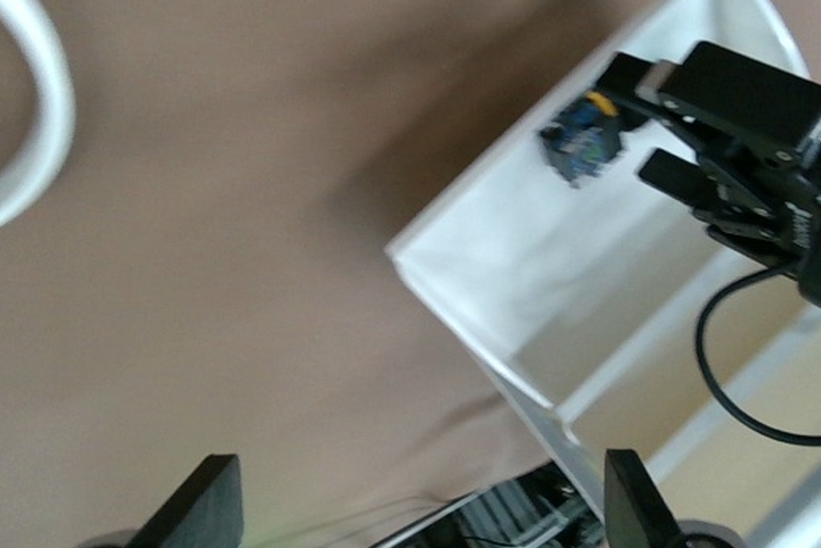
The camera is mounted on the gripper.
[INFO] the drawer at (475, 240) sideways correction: 0.016 m right.
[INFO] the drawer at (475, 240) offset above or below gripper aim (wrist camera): 0.037 m up.
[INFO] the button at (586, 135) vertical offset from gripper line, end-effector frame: 0.100 m up.
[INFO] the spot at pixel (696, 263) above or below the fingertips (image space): Above.
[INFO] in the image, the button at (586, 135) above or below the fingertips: Above.
